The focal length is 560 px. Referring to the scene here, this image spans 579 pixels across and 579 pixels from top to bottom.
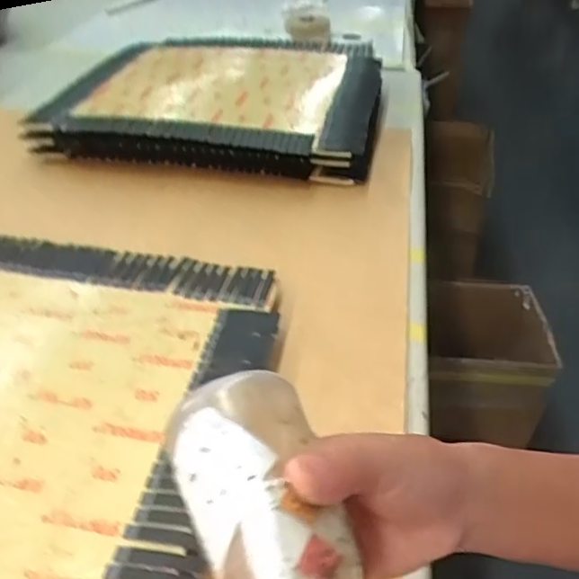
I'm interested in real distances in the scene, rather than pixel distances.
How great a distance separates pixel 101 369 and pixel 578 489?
0.35 m

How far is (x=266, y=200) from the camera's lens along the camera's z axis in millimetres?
688

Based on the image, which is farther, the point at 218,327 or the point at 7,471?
the point at 218,327

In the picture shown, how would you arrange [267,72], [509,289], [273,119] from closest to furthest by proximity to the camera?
[273,119] < [267,72] < [509,289]

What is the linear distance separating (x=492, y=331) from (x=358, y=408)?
40.60 inches

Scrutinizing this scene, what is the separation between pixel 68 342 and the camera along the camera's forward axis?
1.622 feet

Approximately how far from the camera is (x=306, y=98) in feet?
2.54

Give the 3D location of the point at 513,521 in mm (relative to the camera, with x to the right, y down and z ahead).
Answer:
(117, 121, 294)

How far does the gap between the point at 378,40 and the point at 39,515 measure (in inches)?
48.14

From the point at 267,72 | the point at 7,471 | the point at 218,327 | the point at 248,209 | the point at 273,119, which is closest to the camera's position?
the point at 7,471

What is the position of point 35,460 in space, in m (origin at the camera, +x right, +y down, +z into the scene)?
(-0.181, 0.122, 0.403)

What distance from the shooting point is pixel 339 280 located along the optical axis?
22.49 inches

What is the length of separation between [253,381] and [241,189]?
476mm

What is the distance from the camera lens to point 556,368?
1.11 m

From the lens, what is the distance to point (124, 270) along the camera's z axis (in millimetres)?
583

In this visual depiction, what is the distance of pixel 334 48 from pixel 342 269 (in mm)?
562

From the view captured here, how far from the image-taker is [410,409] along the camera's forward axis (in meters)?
0.45

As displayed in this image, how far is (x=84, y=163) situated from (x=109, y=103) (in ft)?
0.31

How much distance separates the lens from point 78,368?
0.47m

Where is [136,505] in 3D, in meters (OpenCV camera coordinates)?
(-0.101, 0.143, 0.373)

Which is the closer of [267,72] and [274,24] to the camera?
[267,72]

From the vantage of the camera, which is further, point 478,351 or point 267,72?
point 478,351

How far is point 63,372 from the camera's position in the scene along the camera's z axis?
0.47 metres
